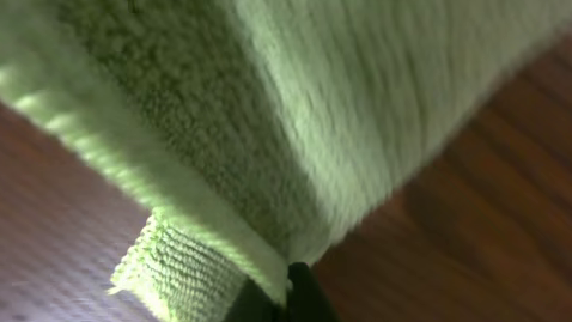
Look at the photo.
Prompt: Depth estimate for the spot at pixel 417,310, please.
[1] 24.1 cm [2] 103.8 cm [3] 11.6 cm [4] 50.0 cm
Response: [3] 11.6 cm

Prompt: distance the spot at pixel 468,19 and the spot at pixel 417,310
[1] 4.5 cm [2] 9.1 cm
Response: [2] 9.1 cm

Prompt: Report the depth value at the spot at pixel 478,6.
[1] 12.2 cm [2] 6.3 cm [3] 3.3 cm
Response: [1] 12.2 cm

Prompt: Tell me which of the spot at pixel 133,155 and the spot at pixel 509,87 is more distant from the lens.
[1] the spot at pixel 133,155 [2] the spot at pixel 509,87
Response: [2] the spot at pixel 509,87

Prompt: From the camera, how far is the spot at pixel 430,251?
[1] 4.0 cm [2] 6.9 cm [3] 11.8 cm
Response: [3] 11.8 cm

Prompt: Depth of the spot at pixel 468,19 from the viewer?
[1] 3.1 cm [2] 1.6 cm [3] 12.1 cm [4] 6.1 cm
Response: [3] 12.1 cm

